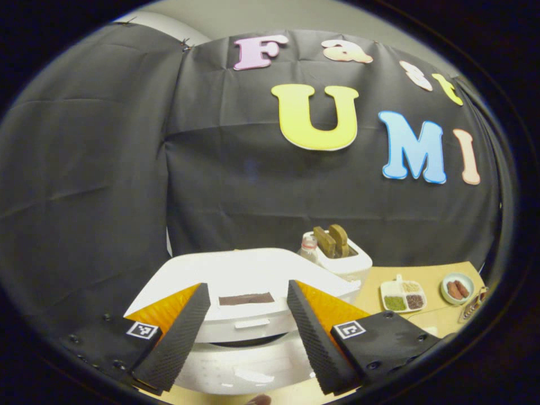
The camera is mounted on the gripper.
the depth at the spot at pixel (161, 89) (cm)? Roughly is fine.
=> 46 cm
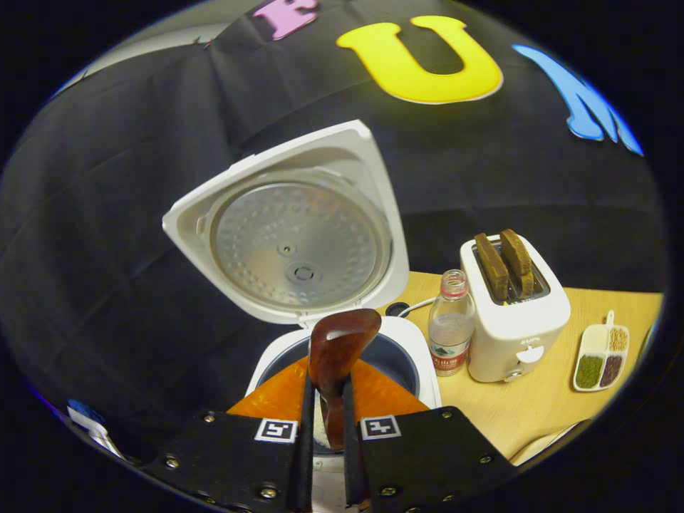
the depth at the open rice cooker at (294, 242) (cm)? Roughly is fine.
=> 21 cm
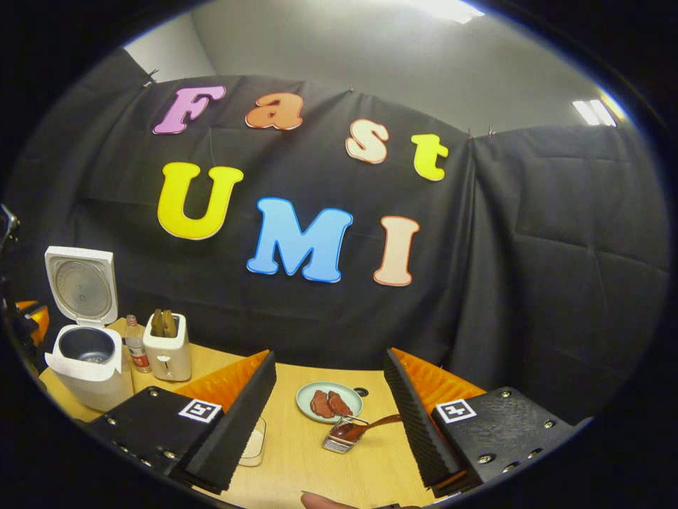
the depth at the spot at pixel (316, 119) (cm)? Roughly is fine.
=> 77 cm
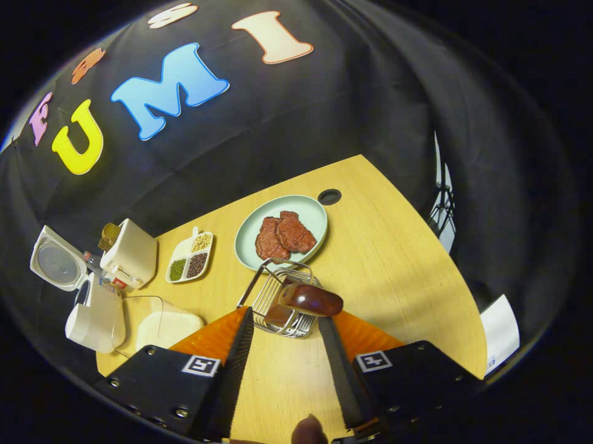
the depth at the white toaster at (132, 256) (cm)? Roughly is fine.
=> 41 cm
